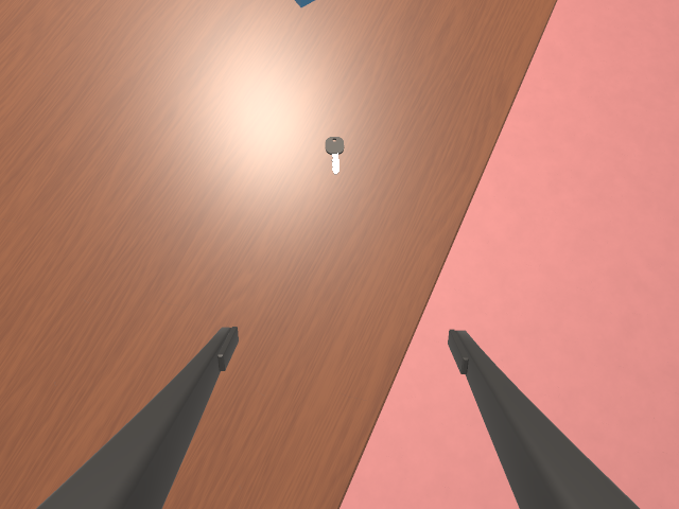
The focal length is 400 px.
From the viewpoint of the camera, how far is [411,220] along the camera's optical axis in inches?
15.30

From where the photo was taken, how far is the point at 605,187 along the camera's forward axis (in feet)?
4.42

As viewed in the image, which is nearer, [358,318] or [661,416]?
[358,318]

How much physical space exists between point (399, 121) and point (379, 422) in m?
0.95

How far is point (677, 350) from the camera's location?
1.20m

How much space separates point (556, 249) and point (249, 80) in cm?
118.2

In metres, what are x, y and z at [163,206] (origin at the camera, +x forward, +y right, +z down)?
(0.388, -0.171, -0.047)

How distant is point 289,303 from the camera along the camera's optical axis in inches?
14.35

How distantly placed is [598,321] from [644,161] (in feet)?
1.99

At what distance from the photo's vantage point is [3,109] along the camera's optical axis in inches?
16.32

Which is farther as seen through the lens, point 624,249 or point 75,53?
point 624,249

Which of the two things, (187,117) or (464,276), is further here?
(464,276)

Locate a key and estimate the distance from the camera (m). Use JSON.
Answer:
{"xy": [334, 151], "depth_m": 0.404}

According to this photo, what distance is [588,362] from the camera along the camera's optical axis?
119.1 cm

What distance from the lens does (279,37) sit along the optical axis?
17.52 inches

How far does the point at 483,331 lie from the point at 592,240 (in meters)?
0.48

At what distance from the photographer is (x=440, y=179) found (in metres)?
0.40

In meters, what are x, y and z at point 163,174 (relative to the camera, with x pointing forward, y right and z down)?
(0.398, -0.175, -0.080)
